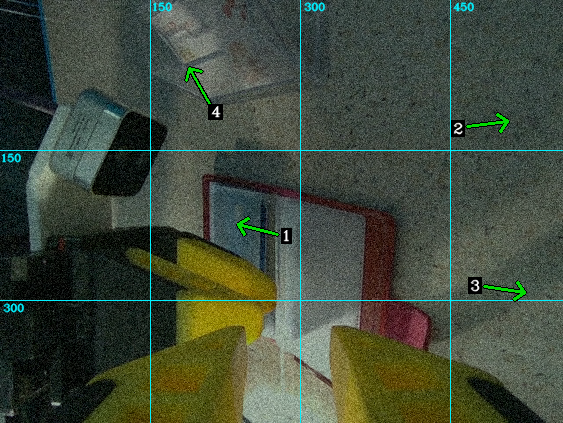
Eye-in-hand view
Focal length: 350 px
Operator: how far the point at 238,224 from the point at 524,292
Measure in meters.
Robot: My estimate is 0.154 metres.
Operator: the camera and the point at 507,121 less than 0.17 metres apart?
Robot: yes
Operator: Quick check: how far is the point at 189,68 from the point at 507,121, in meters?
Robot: My estimate is 0.175 metres.
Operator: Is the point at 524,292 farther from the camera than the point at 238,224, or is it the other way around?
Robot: The point at 238,224 is deeper.
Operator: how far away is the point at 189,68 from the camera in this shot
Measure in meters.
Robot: About 0.211 metres.
